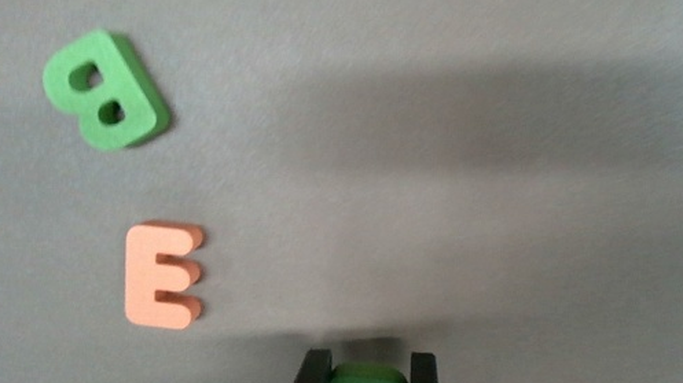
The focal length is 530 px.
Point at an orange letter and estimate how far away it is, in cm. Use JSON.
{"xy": [158, 275], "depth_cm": 15.8}
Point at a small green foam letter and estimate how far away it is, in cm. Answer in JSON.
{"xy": [121, 110], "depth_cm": 15.7}
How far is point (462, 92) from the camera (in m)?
0.155
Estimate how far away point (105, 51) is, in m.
0.147
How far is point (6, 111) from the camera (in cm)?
15.6
